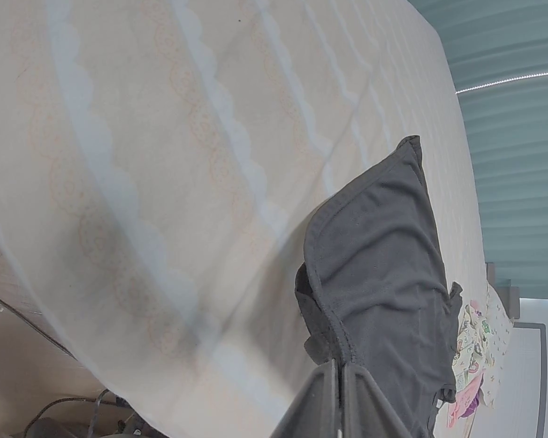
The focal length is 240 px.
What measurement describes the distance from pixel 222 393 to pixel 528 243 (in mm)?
2095

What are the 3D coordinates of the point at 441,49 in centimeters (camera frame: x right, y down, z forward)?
(71.6, -82.9, 83.7)

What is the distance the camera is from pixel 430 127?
458 millimetres

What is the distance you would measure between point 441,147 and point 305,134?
1.697 ft

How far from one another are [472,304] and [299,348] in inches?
36.53

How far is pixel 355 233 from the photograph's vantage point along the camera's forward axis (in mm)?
219

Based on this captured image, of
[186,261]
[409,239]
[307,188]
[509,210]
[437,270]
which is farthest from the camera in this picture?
[509,210]

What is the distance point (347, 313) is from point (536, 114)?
1.702m

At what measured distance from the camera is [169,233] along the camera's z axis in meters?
0.128

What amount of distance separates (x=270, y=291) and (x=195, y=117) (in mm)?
118

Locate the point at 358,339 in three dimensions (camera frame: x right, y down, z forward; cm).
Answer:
(7.9, 11.8, 21.1)

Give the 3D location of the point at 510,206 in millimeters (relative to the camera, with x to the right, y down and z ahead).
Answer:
(1582, -131, 1162)

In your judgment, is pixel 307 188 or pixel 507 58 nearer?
pixel 307 188

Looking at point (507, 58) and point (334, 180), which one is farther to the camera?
point (507, 58)

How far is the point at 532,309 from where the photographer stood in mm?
1121

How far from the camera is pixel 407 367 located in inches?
10.59

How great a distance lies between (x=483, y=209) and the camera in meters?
1.321

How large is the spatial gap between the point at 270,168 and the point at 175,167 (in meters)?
0.066

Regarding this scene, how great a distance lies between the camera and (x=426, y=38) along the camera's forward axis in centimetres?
62.7

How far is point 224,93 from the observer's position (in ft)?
0.505

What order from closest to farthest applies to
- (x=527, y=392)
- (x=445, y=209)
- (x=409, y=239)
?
(x=409, y=239)
(x=445, y=209)
(x=527, y=392)

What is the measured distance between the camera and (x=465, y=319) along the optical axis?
22.99 inches

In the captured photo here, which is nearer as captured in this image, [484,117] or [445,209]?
[445,209]
